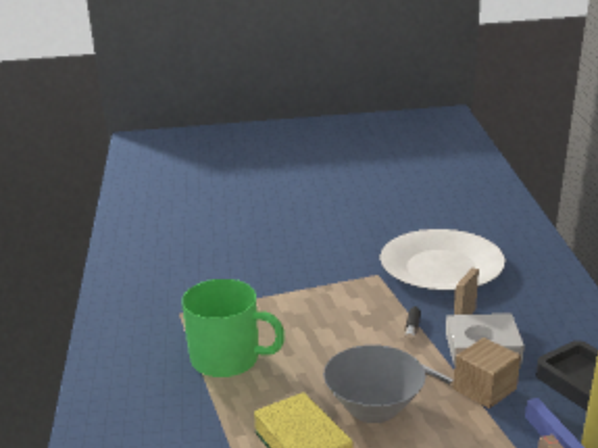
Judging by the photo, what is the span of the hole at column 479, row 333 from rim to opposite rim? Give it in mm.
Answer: 32
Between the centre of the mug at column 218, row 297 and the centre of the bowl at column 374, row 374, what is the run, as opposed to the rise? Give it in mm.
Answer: 186
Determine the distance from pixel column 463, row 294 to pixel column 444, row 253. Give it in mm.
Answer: 173
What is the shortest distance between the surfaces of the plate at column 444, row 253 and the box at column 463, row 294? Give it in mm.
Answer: 18
